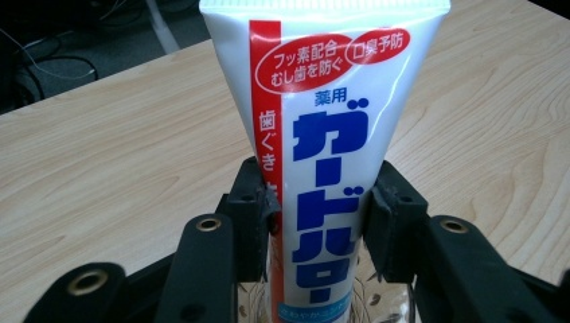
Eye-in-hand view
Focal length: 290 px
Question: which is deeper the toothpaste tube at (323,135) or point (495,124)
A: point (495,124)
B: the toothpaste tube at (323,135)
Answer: A

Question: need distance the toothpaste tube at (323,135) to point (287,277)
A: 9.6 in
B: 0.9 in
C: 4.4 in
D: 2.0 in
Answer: D

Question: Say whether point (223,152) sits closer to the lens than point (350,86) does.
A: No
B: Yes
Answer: A

